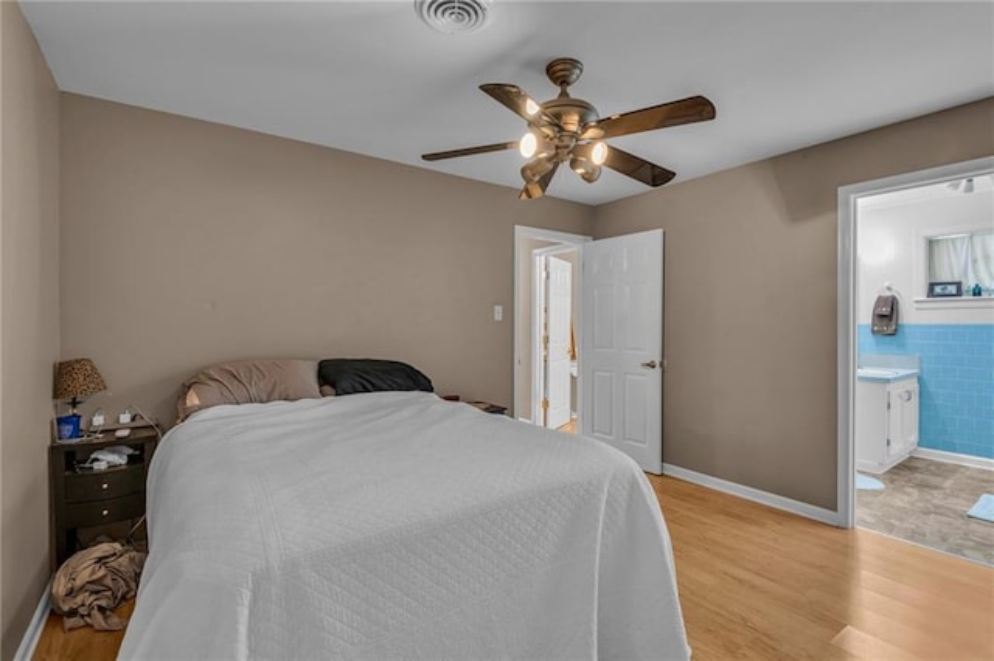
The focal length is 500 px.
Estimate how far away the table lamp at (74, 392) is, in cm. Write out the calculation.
Edges: (79, 357), (79, 438)
Real size ≈ 38.8 cm
Size in the image = 438 - 357 = 81 px
Depth = focal length · real size / size in the image = 500 · 38.8 / 81 = 239.5 cm
